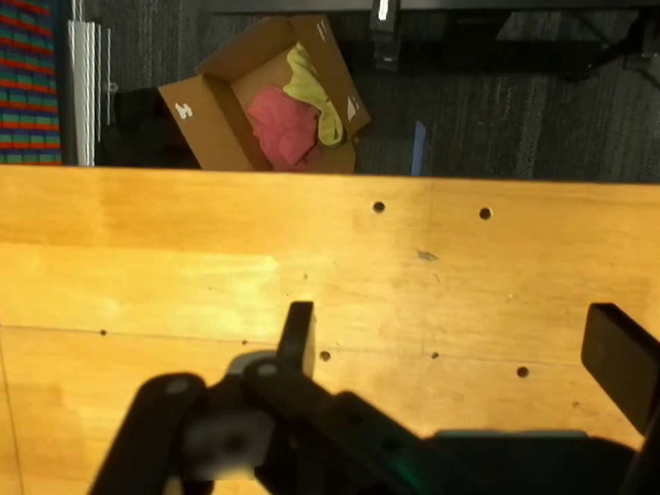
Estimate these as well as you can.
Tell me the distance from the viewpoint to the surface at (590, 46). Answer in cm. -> 119.4 centimeters.
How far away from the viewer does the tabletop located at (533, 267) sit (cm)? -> 38.4 centimeters.
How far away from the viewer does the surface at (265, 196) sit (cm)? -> 41.3 centimeters.
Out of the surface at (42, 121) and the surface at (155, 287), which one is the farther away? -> The surface at (42, 121).
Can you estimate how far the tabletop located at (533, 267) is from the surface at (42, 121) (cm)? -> 123.9 centimeters.
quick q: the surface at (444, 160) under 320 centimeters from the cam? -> Yes.
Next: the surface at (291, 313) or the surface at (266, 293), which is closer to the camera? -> The surface at (291, 313).
